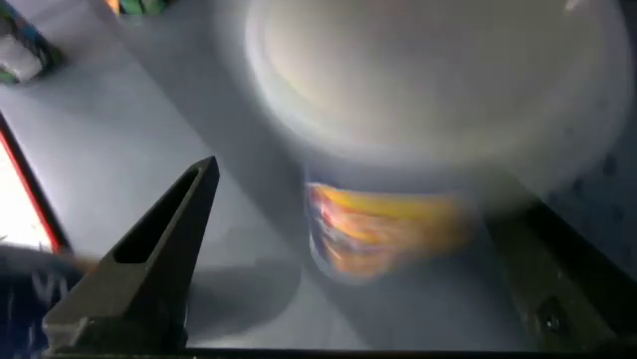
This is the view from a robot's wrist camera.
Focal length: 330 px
Looking at this photo, what's the depth of the spot at pixel [154, 182]? Answer in a sentence.
=> The distance from the camera to the spot at pixel [154, 182] is 280mm.
The spot at pixel [223, 134] or the spot at pixel [361, 332], farther from camera? Answer in a sentence.
=> Measured from the camera, the farther of the spot at pixel [223, 134] and the spot at pixel [361, 332] is the spot at pixel [223, 134].
Would you say the spot at pixel [245, 329] or the spot at pixel [251, 173] is farther from the camera? Answer in a sentence.
=> Checking the spot at pixel [245, 329] against the spot at pixel [251, 173], the farther from the camera turns out to be the spot at pixel [251, 173].
